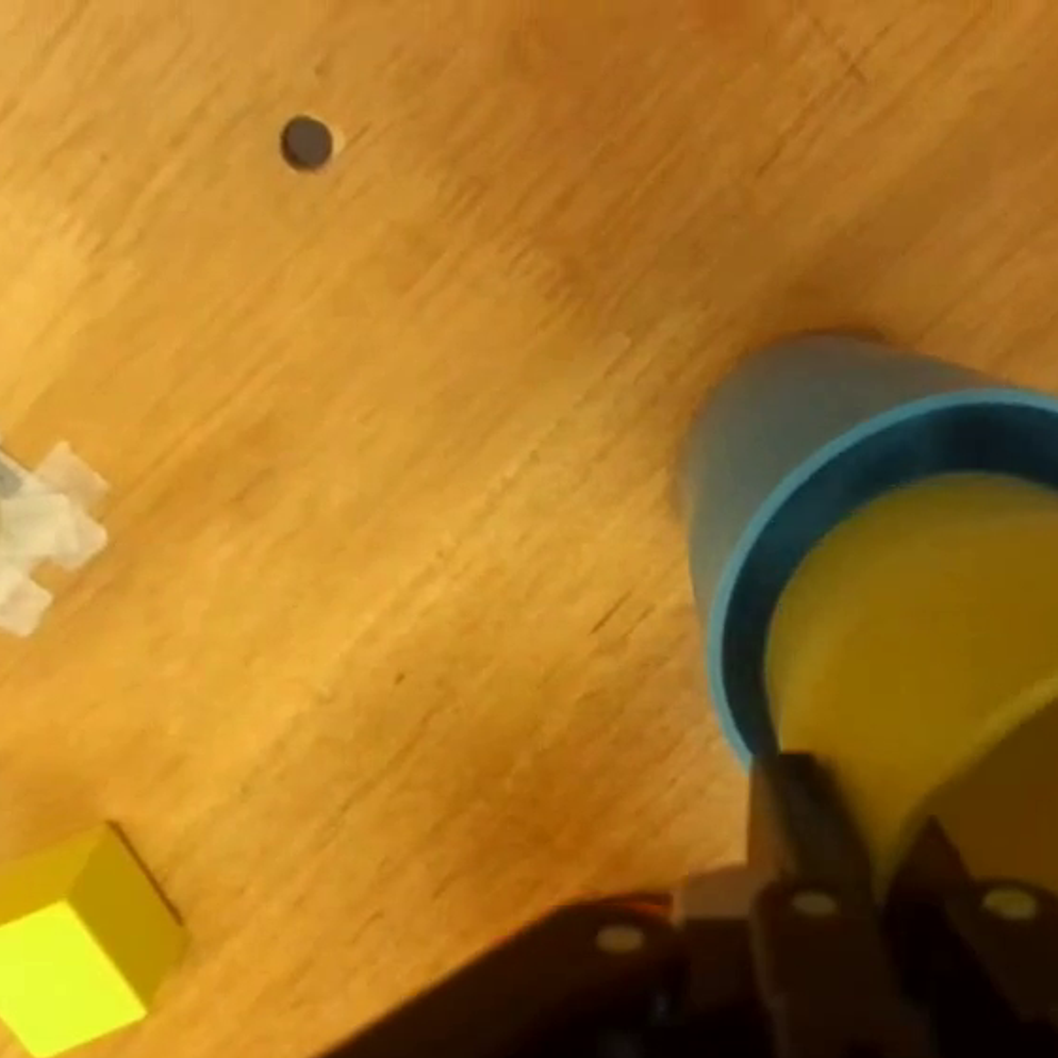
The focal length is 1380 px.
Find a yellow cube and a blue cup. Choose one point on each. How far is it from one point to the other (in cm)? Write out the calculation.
Yellow cube: pixel (68, 949), depth ≈ 29.0 cm
Blue cup: pixel (840, 417), depth ≈ 20.6 cm
Gap across the image ≈ 17.4 cm
Depth gap = 29.0 − 20.6 = 8.4 cm
Total distance = √(gap across the image² + depth gap²) = √(17.4² + 8.4²) = 19.3 cm
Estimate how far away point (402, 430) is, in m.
0.277
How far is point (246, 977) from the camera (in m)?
0.334
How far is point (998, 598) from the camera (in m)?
0.155
